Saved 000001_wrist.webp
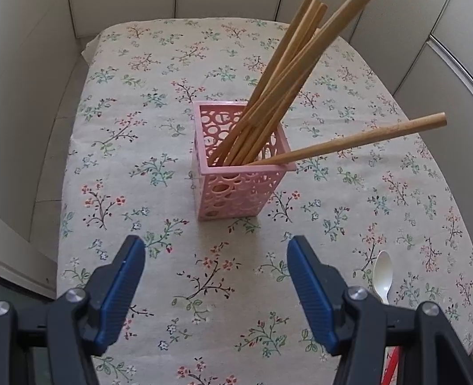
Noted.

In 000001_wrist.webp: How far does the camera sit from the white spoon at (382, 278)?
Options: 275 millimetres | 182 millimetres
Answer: 275 millimetres
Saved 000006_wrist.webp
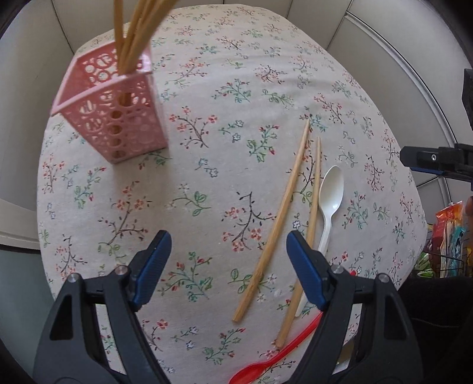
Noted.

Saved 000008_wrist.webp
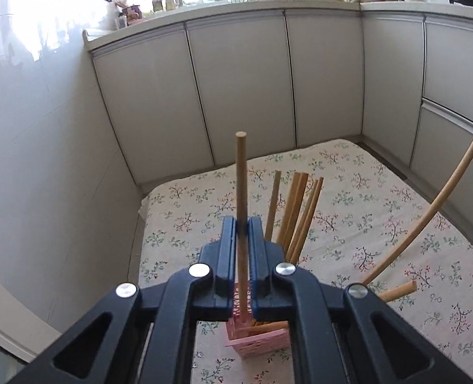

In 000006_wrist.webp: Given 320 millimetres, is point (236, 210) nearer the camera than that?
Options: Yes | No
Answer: Yes
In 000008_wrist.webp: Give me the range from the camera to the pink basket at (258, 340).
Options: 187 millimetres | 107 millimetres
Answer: 187 millimetres
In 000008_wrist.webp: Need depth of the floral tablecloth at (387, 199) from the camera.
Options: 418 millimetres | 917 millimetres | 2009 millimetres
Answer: 418 millimetres
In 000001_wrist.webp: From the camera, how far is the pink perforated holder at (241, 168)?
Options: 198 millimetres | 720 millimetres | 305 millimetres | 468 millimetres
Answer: 198 millimetres
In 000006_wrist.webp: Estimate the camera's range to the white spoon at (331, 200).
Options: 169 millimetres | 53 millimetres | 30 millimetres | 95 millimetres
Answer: 169 millimetres
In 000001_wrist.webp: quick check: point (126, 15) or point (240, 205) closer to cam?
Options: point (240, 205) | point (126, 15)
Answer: point (240, 205)
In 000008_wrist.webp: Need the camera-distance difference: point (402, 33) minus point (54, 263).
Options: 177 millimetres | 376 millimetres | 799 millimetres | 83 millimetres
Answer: 177 millimetres
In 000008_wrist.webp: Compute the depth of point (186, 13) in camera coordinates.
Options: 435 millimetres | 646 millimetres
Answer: 646 millimetres
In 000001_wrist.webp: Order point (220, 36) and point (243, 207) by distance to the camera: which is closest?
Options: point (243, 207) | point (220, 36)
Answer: point (243, 207)
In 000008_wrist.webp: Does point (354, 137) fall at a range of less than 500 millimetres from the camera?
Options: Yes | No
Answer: No
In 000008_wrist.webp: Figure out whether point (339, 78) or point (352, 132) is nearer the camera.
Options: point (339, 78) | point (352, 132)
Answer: point (339, 78)
